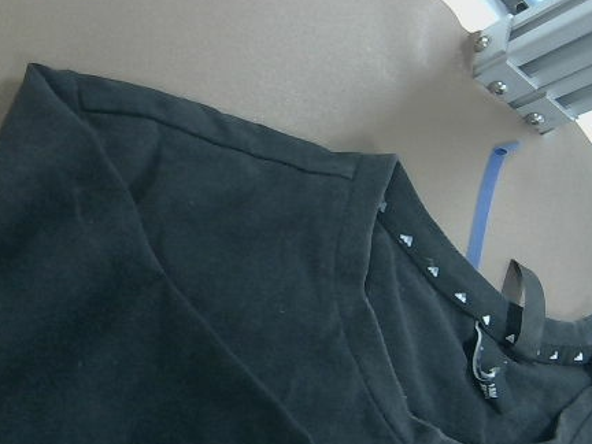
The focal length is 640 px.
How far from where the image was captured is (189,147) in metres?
0.241

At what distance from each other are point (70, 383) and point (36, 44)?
0.117m

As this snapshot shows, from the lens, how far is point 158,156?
0.232m

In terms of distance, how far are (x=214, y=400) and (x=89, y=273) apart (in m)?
0.060

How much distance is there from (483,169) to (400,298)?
0.332ft

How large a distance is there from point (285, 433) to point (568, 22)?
0.229 metres

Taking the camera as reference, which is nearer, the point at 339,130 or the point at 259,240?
the point at 259,240

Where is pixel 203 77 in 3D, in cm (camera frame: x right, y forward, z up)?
(-3.7, 25.9, 5.9)

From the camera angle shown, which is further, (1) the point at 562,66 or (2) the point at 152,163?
(1) the point at 562,66

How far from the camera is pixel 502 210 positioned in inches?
13.70

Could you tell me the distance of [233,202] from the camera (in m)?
0.246

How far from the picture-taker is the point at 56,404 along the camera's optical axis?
0.637 ft

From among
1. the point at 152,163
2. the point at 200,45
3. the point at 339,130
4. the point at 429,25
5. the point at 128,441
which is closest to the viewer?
the point at 128,441

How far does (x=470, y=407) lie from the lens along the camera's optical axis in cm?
29.2

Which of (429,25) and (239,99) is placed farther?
(429,25)

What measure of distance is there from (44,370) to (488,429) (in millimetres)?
202

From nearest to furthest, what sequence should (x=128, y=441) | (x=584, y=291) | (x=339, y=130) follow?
(x=128, y=441) < (x=339, y=130) < (x=584, y=291)

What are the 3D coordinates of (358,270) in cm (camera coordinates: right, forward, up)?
(2.6, 26.7, -2.0)

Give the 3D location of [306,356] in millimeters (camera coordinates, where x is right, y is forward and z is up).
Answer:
(4, 246, -52)

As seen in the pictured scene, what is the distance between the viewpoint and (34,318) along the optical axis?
0.196 m

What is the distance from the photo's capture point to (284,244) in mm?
254

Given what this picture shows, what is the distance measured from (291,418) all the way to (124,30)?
0.521ft

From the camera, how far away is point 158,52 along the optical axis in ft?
0.818
